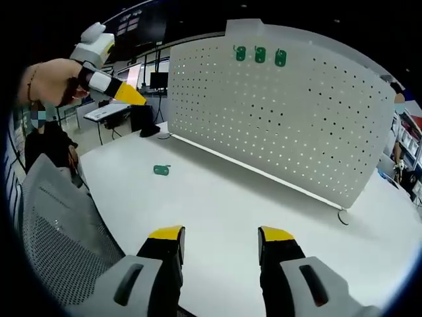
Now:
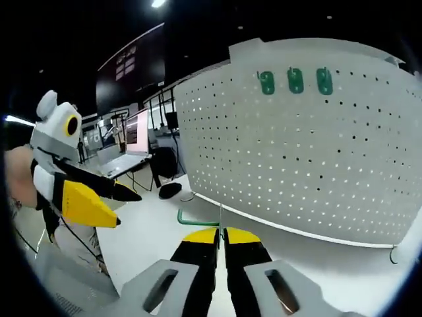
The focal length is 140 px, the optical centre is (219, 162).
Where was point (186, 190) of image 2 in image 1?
[164, 132]
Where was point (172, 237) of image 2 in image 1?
[149, 161]
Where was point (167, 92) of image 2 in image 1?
[155, 53]
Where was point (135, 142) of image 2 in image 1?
hidden
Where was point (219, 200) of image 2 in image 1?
[190, 138]
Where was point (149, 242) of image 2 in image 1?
[129, 165]
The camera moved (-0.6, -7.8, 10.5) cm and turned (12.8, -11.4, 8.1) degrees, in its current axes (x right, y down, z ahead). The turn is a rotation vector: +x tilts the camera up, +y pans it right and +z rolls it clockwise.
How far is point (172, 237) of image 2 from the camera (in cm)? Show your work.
Same point in image 1: (149, 161)
Lens distortion: too large to triangulate
Depth: about 30.1 cm
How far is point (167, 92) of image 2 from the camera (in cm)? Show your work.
Same point in image 1: (155, 53)
Lens distortion: too large to triangulate
Depth: about 474.4 cm
